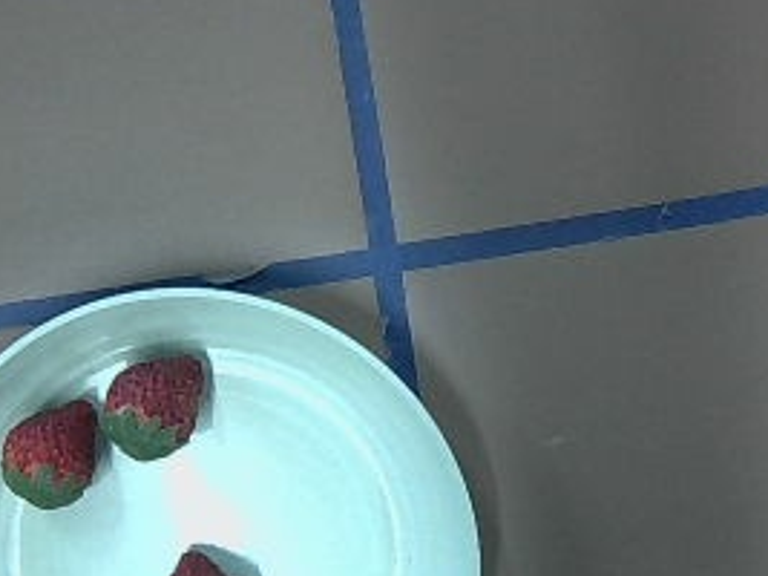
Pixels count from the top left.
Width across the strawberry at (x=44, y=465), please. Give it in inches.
The span of the strawberry at (x=44, y=465) from edge to edge is 1.2 inches.
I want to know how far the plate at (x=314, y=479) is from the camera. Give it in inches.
The camera's distance to the plate at (x=314, y=479) comes out to 19.0 inches.
